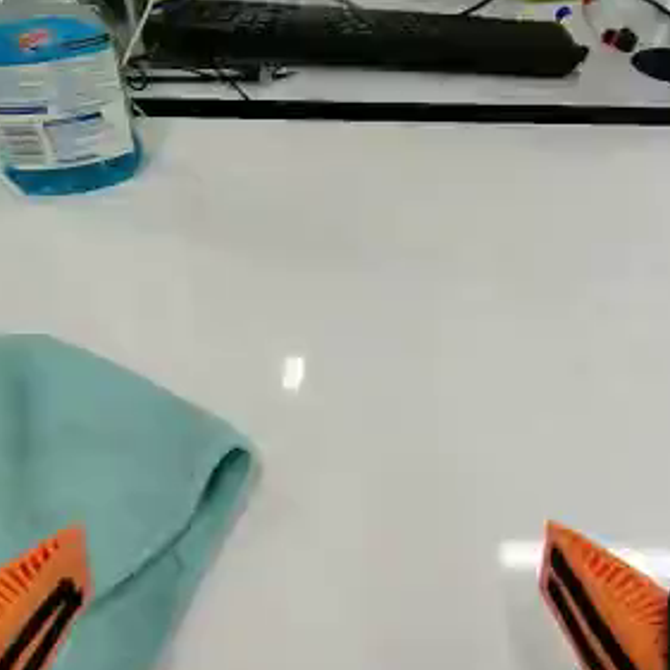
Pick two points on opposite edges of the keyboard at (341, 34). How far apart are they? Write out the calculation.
Actual size: about 43.5 cm
Opposite edges: (149, 27), (582, 45)
Apparent size = sqrt((582 - 149)^2 + (45 - 27)^2) = 433 px
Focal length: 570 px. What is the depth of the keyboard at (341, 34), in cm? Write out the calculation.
Depth = focal length * actual size / apparent size = 570 * 43.5 / 433 = 57.3 cm
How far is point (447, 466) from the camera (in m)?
0.295
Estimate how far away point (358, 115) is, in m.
0.552
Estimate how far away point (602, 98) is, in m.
0.553
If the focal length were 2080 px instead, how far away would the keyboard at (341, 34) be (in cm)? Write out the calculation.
Depth = focal length * actual size / apparent size = 2080 * 43.5 / 433 = 209.0 cm
